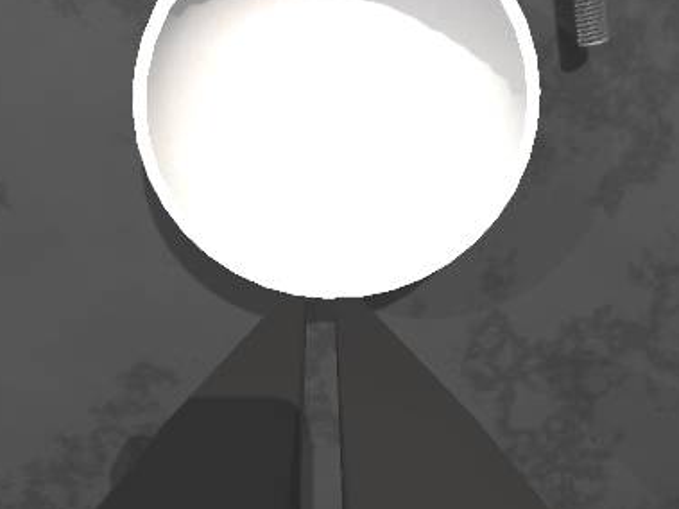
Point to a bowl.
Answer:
(335,95)

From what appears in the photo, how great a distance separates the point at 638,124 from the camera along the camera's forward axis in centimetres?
19.7

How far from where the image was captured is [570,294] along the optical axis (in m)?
0.22

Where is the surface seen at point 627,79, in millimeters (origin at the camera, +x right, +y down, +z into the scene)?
(81, -49, 192)

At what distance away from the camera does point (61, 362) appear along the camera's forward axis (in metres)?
0.22

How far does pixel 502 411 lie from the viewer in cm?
23.6

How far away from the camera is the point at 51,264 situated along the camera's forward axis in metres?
0.20

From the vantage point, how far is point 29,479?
236 mm

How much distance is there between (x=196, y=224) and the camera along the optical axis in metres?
0.17

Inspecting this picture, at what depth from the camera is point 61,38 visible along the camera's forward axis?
178mm

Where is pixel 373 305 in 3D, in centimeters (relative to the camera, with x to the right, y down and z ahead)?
(1.1, 1.6, 21.6)
